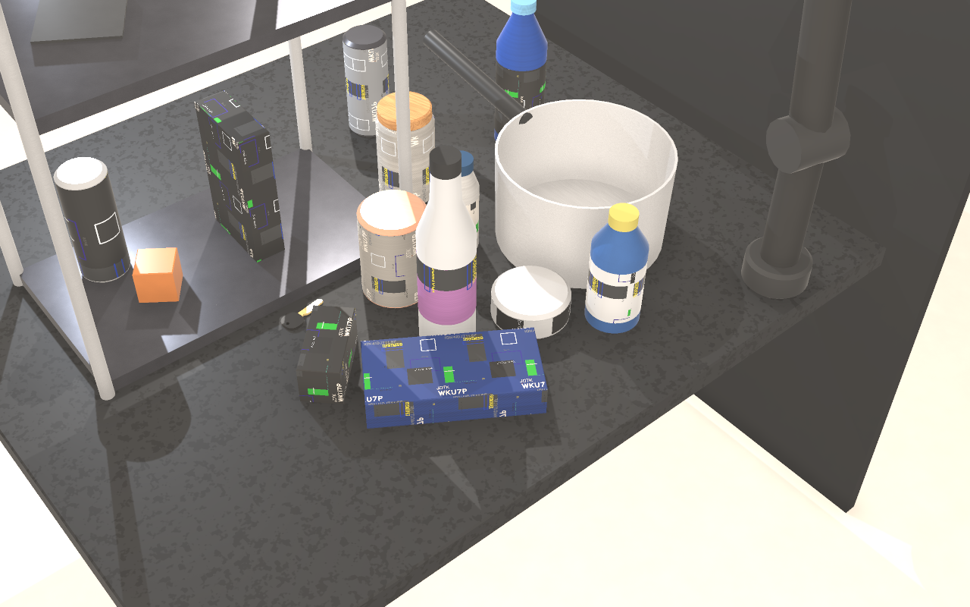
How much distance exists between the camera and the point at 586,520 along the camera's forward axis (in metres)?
1.832

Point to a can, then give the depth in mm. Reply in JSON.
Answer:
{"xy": [92, 218], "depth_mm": 1234}

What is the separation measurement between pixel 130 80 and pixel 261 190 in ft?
0.863

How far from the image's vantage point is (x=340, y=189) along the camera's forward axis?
1.420m

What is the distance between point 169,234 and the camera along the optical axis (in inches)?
53.44

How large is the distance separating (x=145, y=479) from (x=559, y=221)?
1.599ft

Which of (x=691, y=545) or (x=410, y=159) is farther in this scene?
(x=691, y=545)

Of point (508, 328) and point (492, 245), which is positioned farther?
point (492, 245)

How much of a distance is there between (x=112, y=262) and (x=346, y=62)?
1.249 ft

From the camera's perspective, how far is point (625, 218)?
1191 mm

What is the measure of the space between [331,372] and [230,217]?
26.7 centimetres

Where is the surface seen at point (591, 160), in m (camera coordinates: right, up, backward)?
(0.127, 0.171, -1.438)

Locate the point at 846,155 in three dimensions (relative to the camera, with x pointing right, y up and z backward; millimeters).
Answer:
(461, 188, -1532)

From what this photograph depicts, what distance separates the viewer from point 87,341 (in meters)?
1.139

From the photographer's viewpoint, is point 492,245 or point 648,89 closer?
point 492,245

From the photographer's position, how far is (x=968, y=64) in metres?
1.337

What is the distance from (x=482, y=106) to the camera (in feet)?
5.168

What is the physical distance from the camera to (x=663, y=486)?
1882 mm
